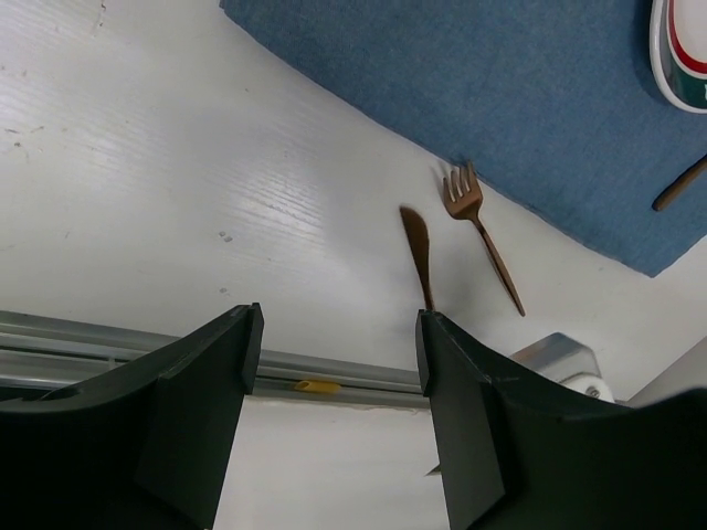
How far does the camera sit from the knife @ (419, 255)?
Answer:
0.315 metres
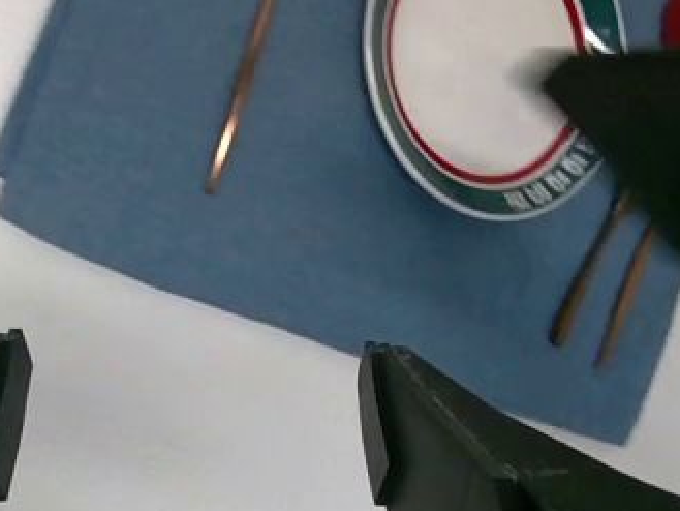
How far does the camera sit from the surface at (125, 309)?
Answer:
0.420 metres
